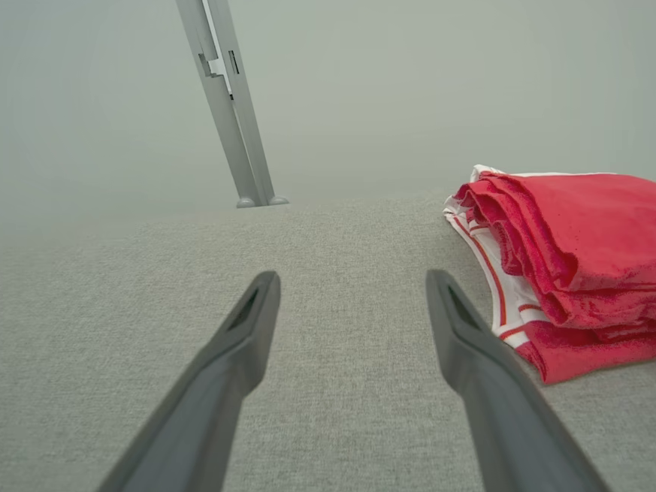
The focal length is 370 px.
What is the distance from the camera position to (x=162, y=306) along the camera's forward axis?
0.932 feet

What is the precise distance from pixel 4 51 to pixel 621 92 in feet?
3.450

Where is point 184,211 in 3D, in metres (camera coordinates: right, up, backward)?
(-0.299, 0.072, -0.788)

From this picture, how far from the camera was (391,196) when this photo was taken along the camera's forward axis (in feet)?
1.366

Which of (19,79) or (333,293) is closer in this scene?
(333,293)

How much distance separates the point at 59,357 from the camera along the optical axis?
0.839 feet

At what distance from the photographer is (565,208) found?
20.6 centimetres

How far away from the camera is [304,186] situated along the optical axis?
0.734 metres

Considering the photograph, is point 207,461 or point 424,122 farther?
point 424,122

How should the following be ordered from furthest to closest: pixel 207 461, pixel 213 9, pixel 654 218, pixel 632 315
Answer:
pixel 213 9
pixel 654 218
pixel 632 315
pixel 207 461

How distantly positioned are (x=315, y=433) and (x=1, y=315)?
0.294 metres

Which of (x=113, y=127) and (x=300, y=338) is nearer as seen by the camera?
(x=300, y=338)

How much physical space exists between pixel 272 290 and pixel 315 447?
119 millimetres

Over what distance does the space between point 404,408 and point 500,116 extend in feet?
1.961

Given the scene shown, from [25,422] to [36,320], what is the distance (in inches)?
4.08

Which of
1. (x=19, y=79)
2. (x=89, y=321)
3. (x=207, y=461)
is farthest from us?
(x=19, y=79)

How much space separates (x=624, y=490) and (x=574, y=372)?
0.179ft

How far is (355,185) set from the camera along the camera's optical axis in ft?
2.375

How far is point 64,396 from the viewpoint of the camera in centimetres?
22.7

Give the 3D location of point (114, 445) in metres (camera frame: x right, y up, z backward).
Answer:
(-0.114, -0.107, -0.197)

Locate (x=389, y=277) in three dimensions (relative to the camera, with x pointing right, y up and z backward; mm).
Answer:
(47, -24, -279)

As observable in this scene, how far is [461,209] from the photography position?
0.326 metres

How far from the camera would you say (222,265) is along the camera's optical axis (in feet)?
1.056
